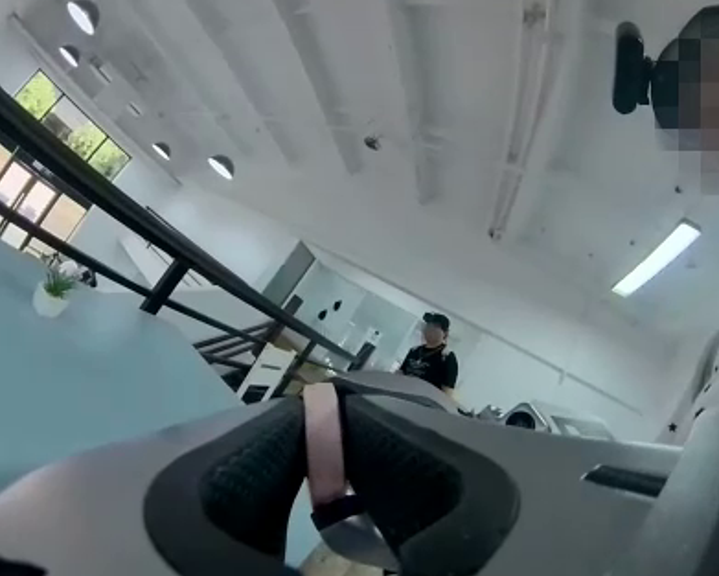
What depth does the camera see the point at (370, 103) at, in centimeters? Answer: 327.1
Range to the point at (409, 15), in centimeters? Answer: 189.8
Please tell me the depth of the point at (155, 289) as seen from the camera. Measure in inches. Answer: 33.6
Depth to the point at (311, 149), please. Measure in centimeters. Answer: 488.6
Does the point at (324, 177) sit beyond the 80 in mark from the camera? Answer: Yes
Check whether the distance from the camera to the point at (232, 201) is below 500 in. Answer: Yes
